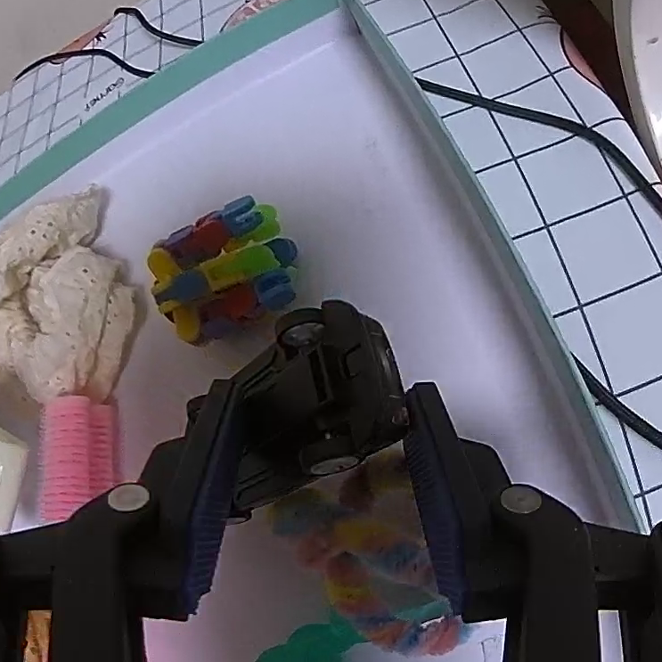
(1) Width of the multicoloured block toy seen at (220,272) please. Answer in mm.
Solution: Close to 48 mm.
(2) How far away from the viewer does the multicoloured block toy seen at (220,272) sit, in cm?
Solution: The camera is 16.0 cm from the multicoloured block toy seen at (220,272).
